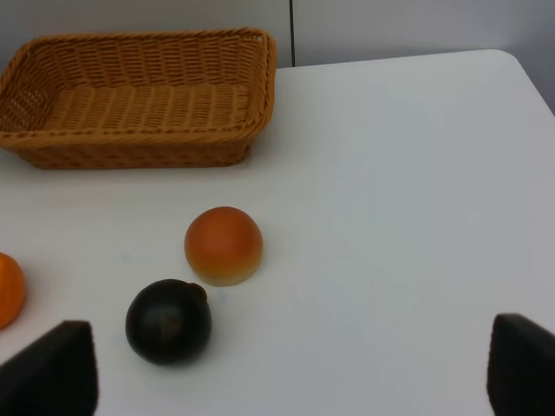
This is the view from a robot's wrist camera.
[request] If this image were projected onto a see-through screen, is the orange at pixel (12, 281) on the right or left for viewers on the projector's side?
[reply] left
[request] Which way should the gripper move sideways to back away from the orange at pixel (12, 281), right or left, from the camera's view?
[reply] right
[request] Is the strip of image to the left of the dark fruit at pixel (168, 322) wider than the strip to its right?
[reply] no
